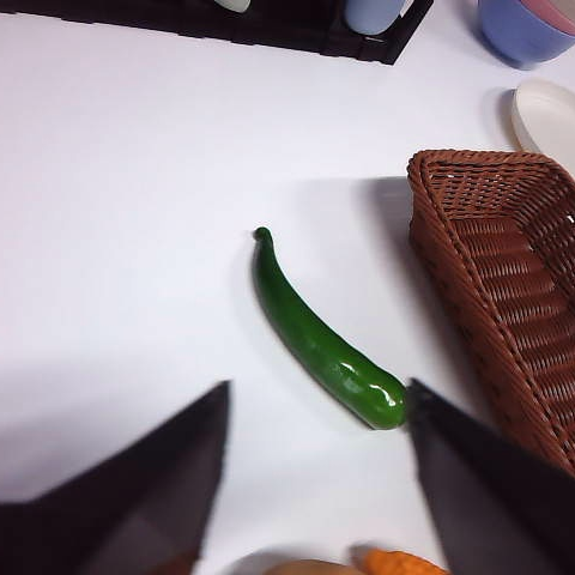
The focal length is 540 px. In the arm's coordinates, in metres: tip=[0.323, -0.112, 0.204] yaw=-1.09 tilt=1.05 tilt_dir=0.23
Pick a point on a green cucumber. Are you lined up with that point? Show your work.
Green cucumber: pixel (316, 337)
Going straight down, the gripper lands at: (168, 549)
Error right in the image ≈ 0.062 m
Error up in the image ≈ 0.115 m
Image right, in the arm's axes = (cos(yaw), sin(yaw)) = (cos(-1.09), sin(-1.09)) = (0.462, -0.887)
Image up, in the arm's axes = (-sin(yaw), cos(yaw)) = (0.887, 0.462)
Move = error right × image right + error up × image up = 0.062 × (0.462, -0.887) + 0.115 × (0.887, 0.462) = (0.131, -0.002) m
Goal = tip + move = (0.323, -0.112) + (0.131, -0.002) = (0.454, -0.114) m
Distance to move = √(0.131² + (-0.002)²) = 0.131 m
Lined up (within 0.02 m)? 0.131 ≥ 0.02, so no
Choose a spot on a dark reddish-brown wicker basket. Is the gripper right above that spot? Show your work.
Dark reddish-brown wicker basket: pixel (550, 325)
Going straight down, the gripper lands at: (168, 549)
Error right in the image ≈ 0.275 m
Error up in the image ≈ 0.185 m
Image right, in the arm's axes = (cos(yaw), sin(yaw)) = (cos(-1.09), sin(-1.09)) = (0.462, -0.887)
Image up, in the arm's axes = (-sin(yaw), cos(yaw)) = (0.887, 0.462)
Move = error right × image right + error up × image up = 0.275 × (0.462, -0.887) + 0.185 × (0.887, 0.462) = (0.291, -0.158) m
Goal = tip + move = (0.323, -0.112) + (0.291, -0.158) = (0.614, -0.270) m
Distance to move = √(0.291² + (-0.158)²) = 0.331 m
Lined up (within 0.02 m)? 0.331 ≥ 0.02, so no
